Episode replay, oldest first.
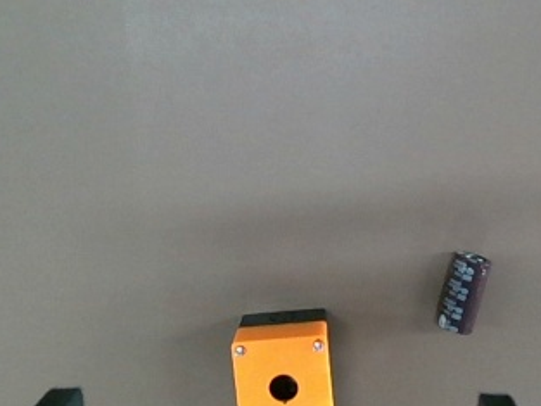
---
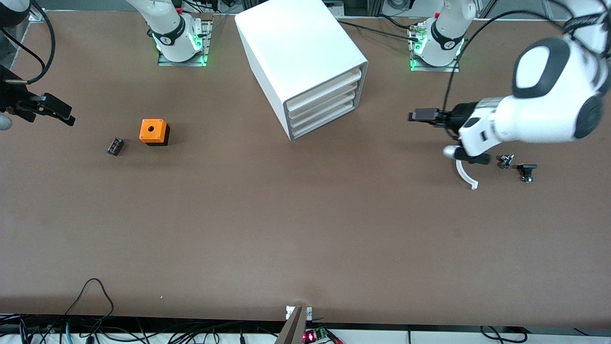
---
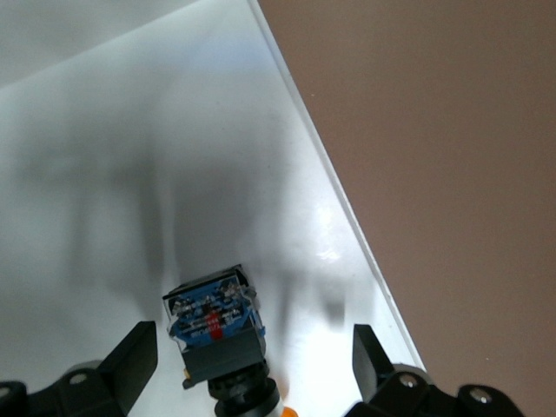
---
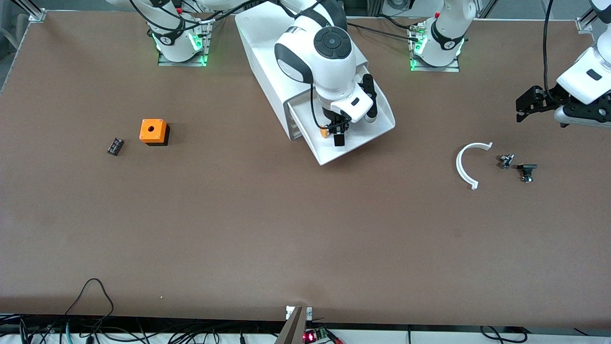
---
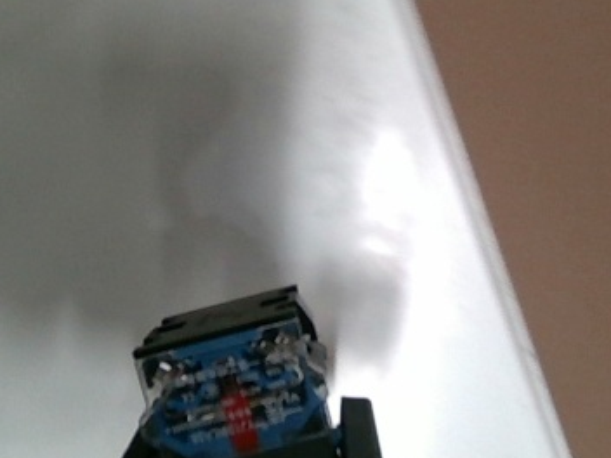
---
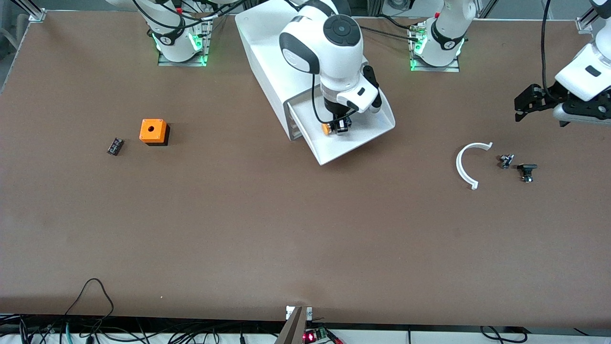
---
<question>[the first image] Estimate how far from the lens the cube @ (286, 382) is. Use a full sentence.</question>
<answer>The depth of the cube @ (286, 382) is 20.9 in.</answer>
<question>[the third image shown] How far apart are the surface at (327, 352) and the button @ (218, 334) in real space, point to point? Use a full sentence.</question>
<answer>distance from the surface at (327, 352) to the button @ (218, 334) is roughly 2.7 in</answer>
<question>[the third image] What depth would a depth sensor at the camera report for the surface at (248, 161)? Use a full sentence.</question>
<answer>The distance from the camera to the surface at (248, 161) is 7.0 in.</answer>
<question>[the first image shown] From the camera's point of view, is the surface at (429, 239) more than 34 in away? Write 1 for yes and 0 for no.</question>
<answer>0</answer>
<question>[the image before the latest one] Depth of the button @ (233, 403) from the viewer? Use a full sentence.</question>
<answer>The button @ (233, 403) is at a depth of 5.5 in.</answer>
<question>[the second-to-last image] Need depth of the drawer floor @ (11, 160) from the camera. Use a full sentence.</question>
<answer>The depth of the drawer floor @ (11, 160) is 7.5 in.</answer>
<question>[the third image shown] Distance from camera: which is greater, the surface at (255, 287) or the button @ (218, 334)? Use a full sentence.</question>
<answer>Depth comparison of the surface at (255, 287) and the button @ (218, 334): the farther is the surface at (255, 287).</answer>
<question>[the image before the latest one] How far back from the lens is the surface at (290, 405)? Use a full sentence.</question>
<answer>Measured from the camera, the surface at (290, 405) is 5.5 in away.</answer>
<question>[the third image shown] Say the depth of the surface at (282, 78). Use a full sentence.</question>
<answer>The z-distance from the camera to the surface at (282, 78) is 7.0 in.</answer>
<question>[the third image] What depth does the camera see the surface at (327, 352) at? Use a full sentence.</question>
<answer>Measured from the camera, the surface at (327, 352) is 7.2 in away.</answer>
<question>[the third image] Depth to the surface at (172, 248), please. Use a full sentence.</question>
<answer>The surface at (172, 248) appears at a camera distance of 7.0 in.</answer>
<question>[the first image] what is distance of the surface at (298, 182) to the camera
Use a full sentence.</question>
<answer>The estimated depth of the surface at (298, 182) from the camera is 21.6 in.</answer>
